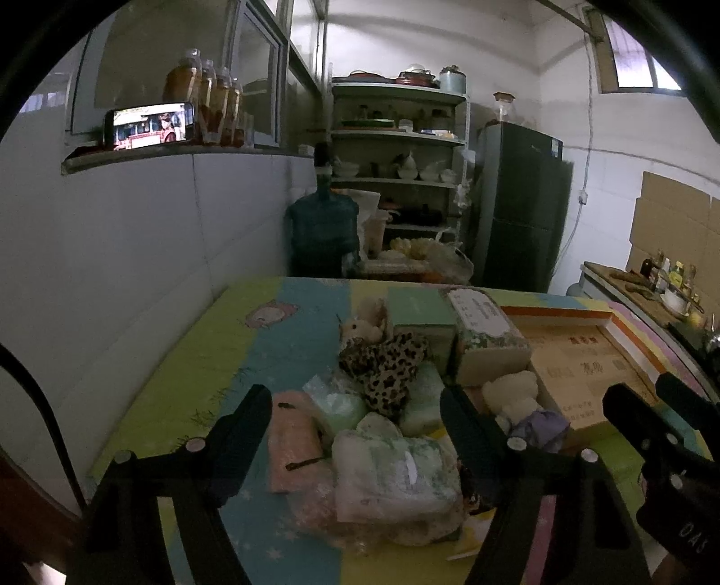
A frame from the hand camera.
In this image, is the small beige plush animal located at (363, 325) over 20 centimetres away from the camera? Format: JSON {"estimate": true}
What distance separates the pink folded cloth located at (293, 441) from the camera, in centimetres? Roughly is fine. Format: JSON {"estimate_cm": 20}
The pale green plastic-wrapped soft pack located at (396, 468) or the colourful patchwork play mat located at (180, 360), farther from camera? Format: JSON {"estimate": "colourful patchwork play mat"}
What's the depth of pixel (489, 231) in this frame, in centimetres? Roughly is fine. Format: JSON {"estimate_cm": 177}
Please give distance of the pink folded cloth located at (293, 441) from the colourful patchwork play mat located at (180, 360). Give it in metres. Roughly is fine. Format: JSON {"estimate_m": 0.21}
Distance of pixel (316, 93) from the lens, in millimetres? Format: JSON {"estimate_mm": 1610}
